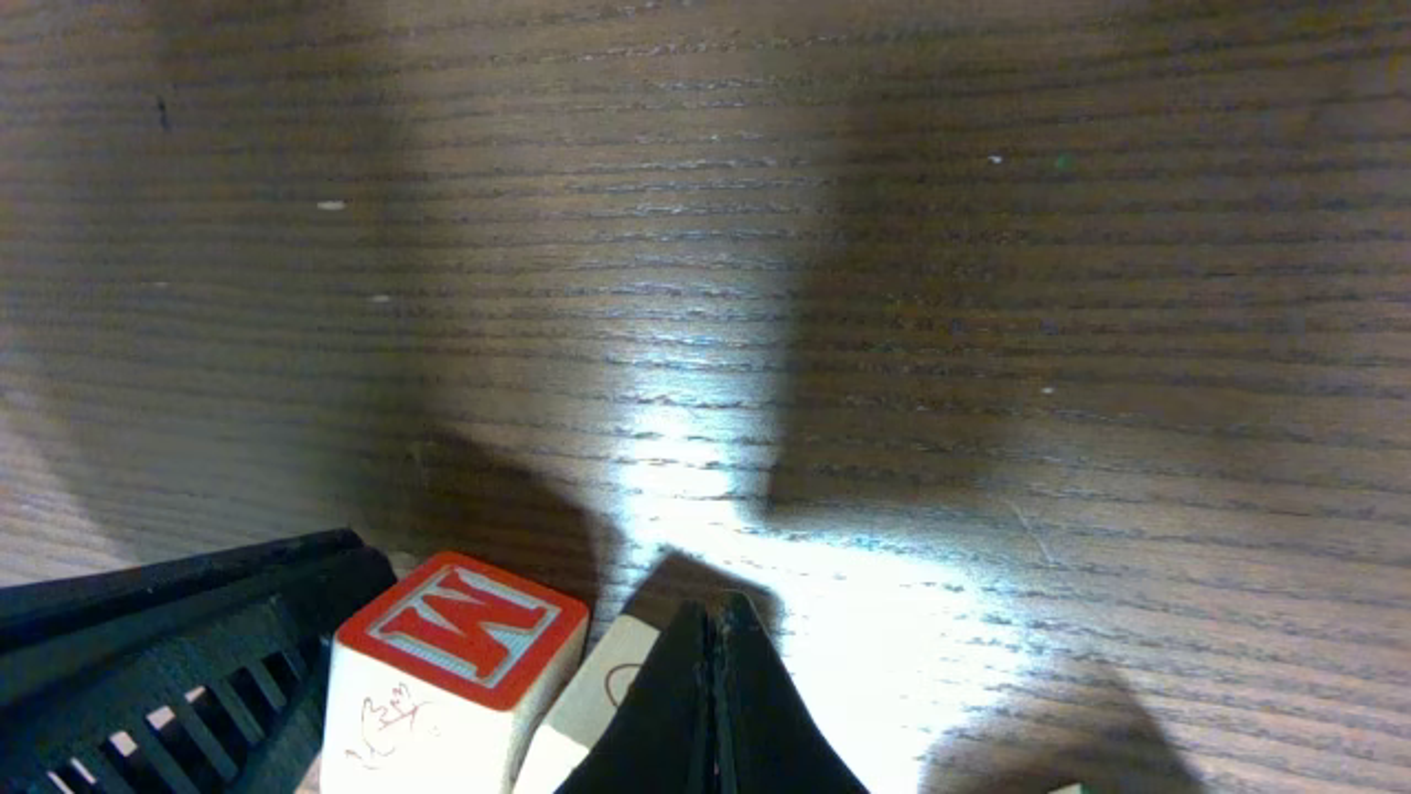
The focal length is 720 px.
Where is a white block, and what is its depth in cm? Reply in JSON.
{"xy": [457, 653], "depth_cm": 10.7}
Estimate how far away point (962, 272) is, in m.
0.095
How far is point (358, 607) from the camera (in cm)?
12.1
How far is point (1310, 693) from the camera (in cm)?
9.5
